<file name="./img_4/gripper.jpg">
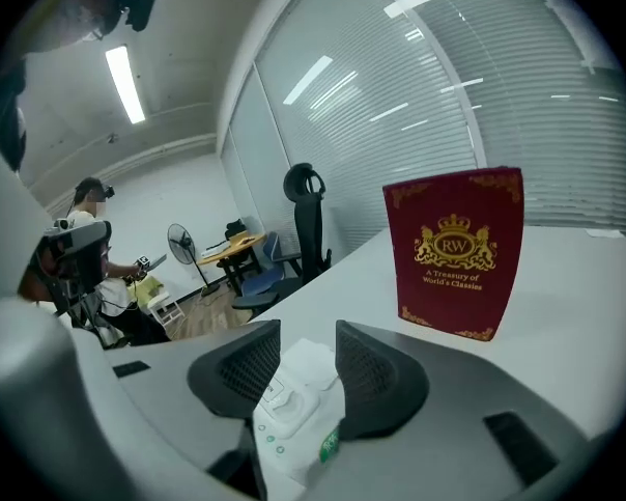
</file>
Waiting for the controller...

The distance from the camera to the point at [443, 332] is 0.2 m.
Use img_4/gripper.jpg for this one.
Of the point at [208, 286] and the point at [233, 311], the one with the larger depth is the point at [208, 286].
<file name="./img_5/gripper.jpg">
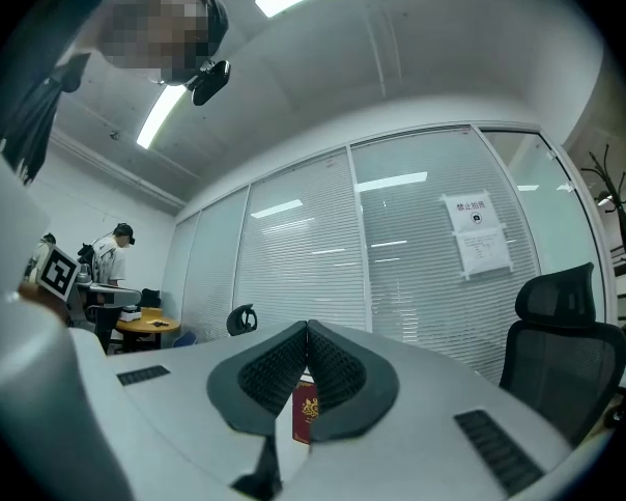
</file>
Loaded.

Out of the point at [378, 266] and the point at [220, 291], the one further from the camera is the point at [220, 291].
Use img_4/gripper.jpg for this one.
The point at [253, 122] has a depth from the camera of 1.2 m.
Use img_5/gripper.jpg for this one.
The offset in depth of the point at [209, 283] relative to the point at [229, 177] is -0.5 m.
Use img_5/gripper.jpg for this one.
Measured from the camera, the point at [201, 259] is 1.7 m away.
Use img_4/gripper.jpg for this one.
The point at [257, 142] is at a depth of 1.3 m.
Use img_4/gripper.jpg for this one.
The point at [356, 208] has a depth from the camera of 0.8 m.
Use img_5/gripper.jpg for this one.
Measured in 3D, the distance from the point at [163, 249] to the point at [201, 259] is 1.7 m.
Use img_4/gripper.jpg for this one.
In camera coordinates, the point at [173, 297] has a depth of 2.6 m.
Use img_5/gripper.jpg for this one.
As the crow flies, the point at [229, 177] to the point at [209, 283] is 1.5 m.
